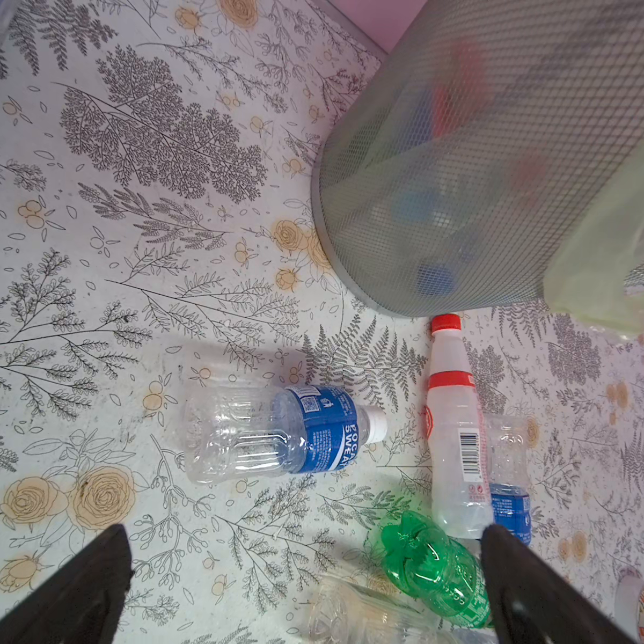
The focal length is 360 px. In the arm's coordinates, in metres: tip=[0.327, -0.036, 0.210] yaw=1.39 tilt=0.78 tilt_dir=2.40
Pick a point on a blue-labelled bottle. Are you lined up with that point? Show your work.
Blue-labelled bottle: pixel (293, 432)
Going straight down, the gripper lands at: (177, 456)
Gap right in the picture ≈ 0.065 m
Gap up in the picture ≈ 0.017 m
Picture right, in the arm's axes = (cos(yaw), sin(yaw)) = (cos(1.39), sin(1.39)) = (0.180, 0.984)
Picture up, in the arm's axes = (-sin(yaw), cos(yaw)) = (-0.984, 0.180)
Move = gap right * picture right + gap up * picture up = 0.065 * (0.180, 0.984) + 0.017 * (-0.984, 0.180) = (-0.005, 0.067) m
Target = tip + move = (0.327, -0.036) + (-0.005, 0.067) = (0.322, 0.031) m
Length of the move = sqrt((-0.005)^2 + 0.067^2) = 0.067 m
Lined up (within 0.02 m)? 0.067 >= 0.02, so no
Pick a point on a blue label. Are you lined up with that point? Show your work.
Blue label: pixel (329, 408)
Going straight down, the gripper lands at: (177, 456)
Gap right in the picture ≈ 0.097 m
Gap up in the picture ≈ 0.032 m
Picture right, in the arm's axes = (cos(yaw), sin(yaw)) = (cos(1.39), sin(1.39)) = (0.180, 0.984)
Picture up, in the arm's axes = (-sin(yaw), cos(yaw)) = (-0.984, 0.180)
Move = gap right * picture right + gap up * picture up = 0.097 * (0.180, 0.984) + 0.032 * (-0.984, 0.180) = (-0.014, 0.101) m
Target = tip + move = (0.327, -0.036) + (-0.014, 0.101) = (0.313, 0.065) m
Length of the move = sqrt((-0.014)^2 + 0.101^2) = 0.102 m
Lined up (within 0.02 m)? 0.102 >= 0.02, so no
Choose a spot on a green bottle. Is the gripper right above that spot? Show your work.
Green bottle: pixel (432, 569)
Going straight down, the gripper lands at: (177, 456)
Gap right in the picture ≈ 0.202 m
Gap up in the picture ≈ -0.094 m
Picture right, in the arm's axes = (cos(yaw), sin(yaw)) = (cos(1.39), sin(1.39)) = (0.180, 0.984)
Picture up, in the arm's axes = (-sin(yaw), cos(yaw)) = (-0.984, 0.180)
Move = gap right * picture right + gap up * picture up = 0.202 * (0.180, 0.984) + (-0.094) * (-0.984, 0.180) = (0.129, 0.182) m
Target = tip + move = (0.327, -0.036) + (0.129, 0.182) = (0.456, 0.146) m
Length of the move = sqrt(0.129^2 + 0.182^2) = 0.223 m
Lined up (within 0.02 m)? 0.223 >= 0.02, so no
